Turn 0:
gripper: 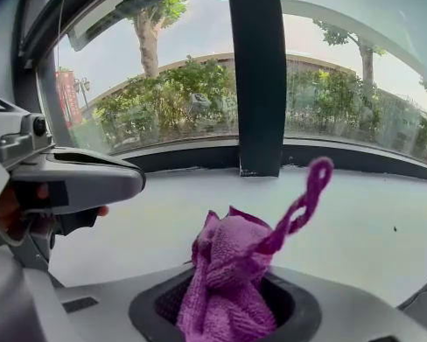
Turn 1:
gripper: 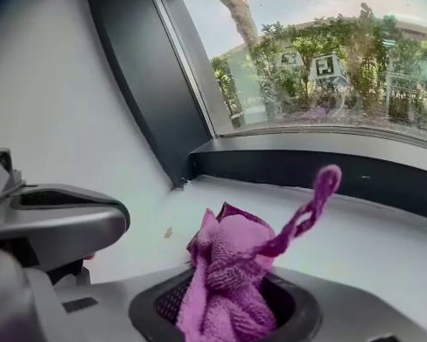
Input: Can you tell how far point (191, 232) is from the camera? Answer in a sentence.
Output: Its depth is about 6.3 in.
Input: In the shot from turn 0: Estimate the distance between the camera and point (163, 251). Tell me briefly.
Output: About 5.3 in from the camera.
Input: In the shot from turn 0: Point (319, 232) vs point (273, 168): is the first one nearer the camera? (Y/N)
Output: Y
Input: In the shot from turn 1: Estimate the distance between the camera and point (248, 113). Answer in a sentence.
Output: The depth is 10.1 in.
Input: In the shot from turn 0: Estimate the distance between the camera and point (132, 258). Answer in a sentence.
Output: The depth is 5.0 in.
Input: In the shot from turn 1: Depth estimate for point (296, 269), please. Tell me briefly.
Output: Approximately 3.0 in.
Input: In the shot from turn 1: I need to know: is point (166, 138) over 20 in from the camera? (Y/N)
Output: N
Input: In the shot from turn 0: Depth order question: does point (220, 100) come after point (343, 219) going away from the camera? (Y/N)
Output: Y
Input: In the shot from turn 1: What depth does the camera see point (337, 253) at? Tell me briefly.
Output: Approximately 2.7 in.
